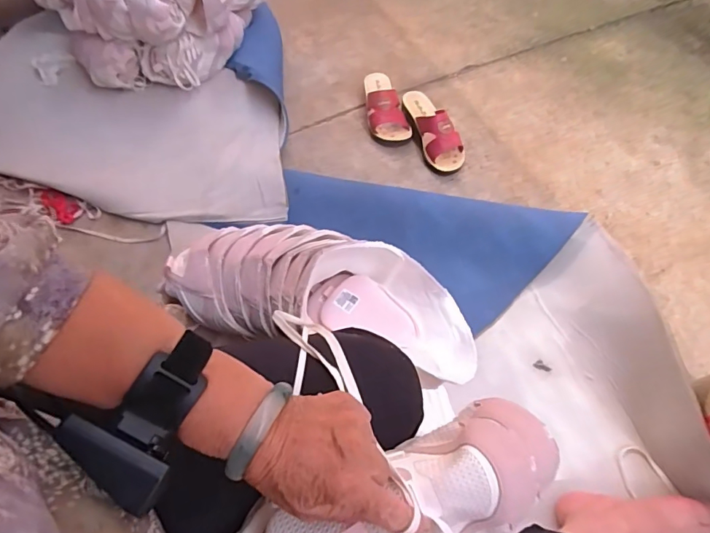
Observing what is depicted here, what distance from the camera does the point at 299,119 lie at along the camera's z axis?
108.8 cm

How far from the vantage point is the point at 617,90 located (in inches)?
42.23

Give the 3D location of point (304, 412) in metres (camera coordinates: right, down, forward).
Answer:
(-0.033, 0.097, 0.310)

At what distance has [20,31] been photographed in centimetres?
122.3

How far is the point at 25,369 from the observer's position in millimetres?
259

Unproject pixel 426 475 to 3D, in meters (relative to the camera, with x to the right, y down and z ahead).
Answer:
(0.051, 0.150, 0.336)

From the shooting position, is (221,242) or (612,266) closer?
(221,242)

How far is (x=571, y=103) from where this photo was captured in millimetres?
1059

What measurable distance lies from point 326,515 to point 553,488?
0.500 m

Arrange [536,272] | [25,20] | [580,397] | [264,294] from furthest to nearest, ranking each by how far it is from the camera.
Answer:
1. [25,20]
2. [536,272]
3. [580,397]
4. [264,294]

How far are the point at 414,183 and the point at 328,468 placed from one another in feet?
2.478

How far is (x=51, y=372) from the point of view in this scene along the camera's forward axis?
0.263 meters

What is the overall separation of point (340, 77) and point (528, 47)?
49.5 centimetres

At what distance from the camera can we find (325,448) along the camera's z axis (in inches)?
11.48

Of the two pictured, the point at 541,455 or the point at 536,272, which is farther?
the point at 536,272

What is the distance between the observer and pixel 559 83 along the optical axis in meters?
1.092

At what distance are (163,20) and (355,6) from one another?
568mm

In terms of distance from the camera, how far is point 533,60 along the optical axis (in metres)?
1.145

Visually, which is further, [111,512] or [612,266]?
[612,266]

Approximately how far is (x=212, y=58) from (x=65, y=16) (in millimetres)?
320

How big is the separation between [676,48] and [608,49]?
17.3 cm

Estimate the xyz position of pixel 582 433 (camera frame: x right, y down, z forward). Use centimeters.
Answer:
(34.4, 25.2, 69.6)

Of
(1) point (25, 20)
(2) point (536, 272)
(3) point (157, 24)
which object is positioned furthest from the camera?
(1) point (25, 20)
